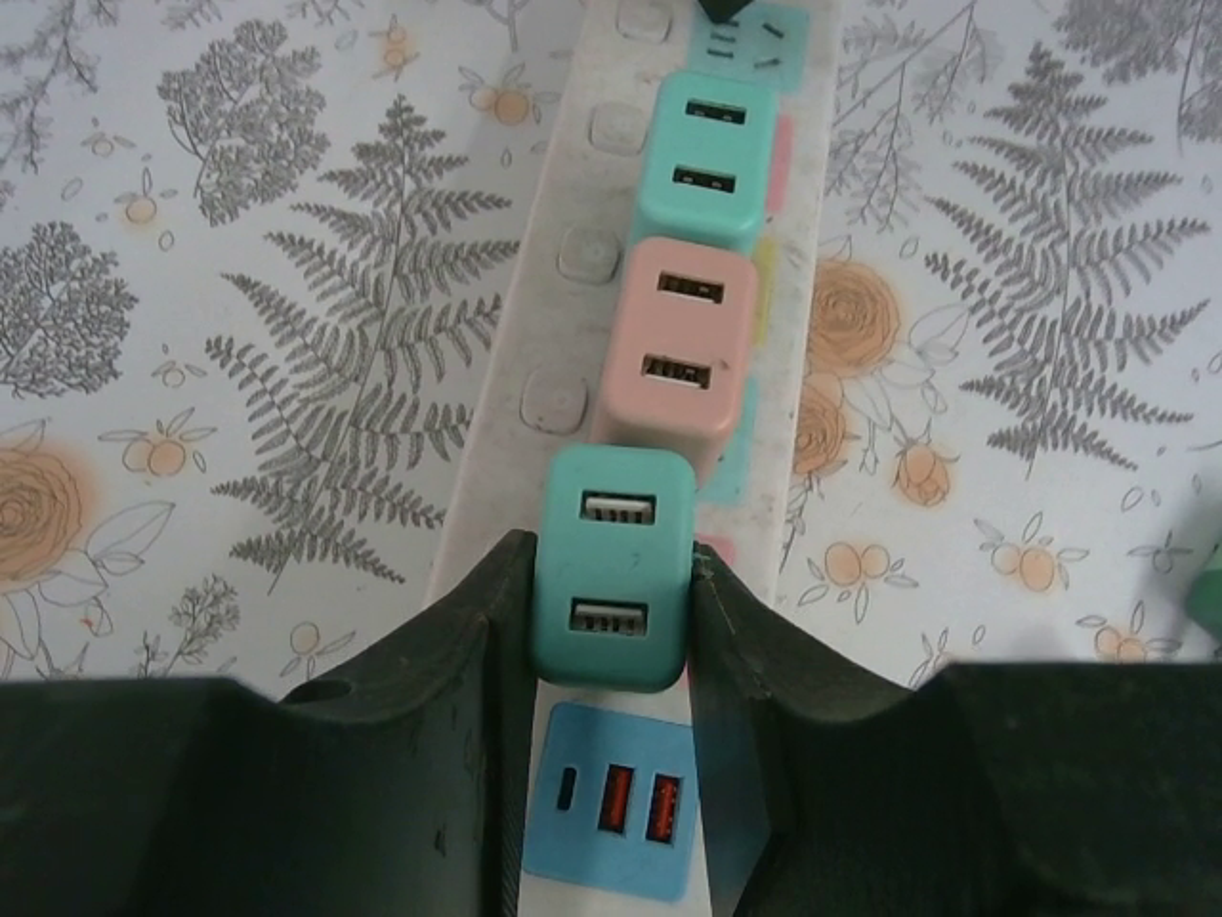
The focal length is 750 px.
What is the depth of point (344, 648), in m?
0.208
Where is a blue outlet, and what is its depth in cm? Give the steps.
Location: (757, 48)
Edge pixels: (691, 33), (806, 53)
Span in the image = sqrt((806 - 691)^2 + (53 - 33)^2) = 117 px
Real span ≈ 3.5 cm
Distance from the camera = focal length * real span / span in the image = 750 * 3.5 / 117 = 22.4 cm
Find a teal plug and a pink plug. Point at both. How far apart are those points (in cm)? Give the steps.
Teal plug: pixel (617, 530), depth ≈ 13.5 cm
Pink plug: pixel (676, 363), depth ≈ 14.6 cm
Gap across the image ≈ 3.3 cm
Depth gap = 14.6 - 13.5 = 1.1 cm
Straight-line distance = sqrt(gap across the image^2 + depth gap^2) = sqrt(3.3^2 + 1.1^2) = 3.5 cm
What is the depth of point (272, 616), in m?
0.208
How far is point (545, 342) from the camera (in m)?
0.197
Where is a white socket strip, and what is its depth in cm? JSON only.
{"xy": [541, 386], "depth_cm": 19.5}
